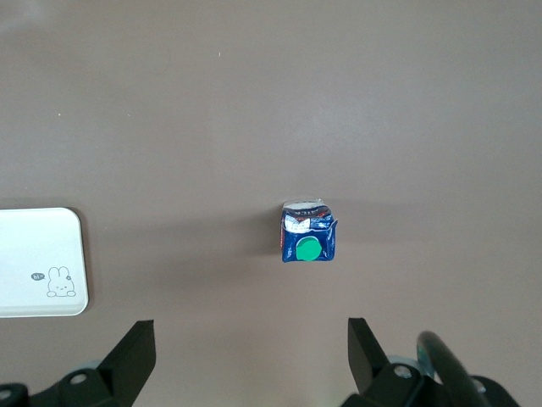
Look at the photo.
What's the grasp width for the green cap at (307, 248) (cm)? About 3.3 cm.
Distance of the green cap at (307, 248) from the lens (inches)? About 16.9 in from the camera.
